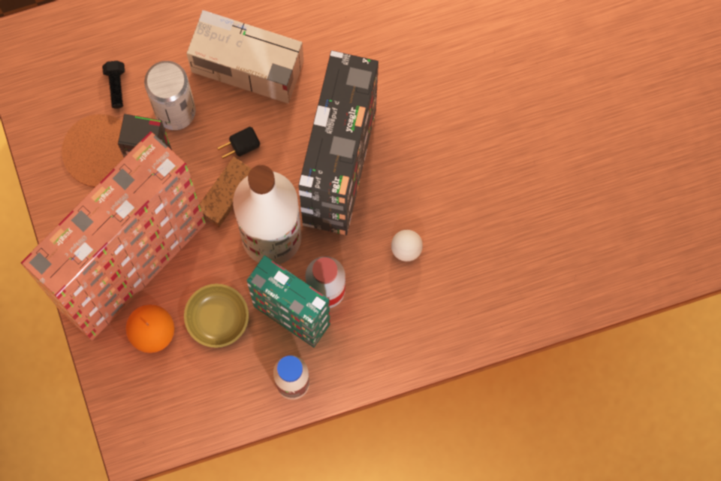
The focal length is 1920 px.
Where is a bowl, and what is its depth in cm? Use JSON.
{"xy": [216, 316], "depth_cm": 240.8}
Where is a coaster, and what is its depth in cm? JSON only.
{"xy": [92, 148], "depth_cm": 245.4}
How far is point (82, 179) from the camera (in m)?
2.44
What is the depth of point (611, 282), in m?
2.42
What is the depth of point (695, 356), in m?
3.28
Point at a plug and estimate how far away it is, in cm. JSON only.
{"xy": [242, 142], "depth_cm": 243.7}
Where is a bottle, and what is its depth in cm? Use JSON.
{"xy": [291, 377], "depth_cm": 227.5}
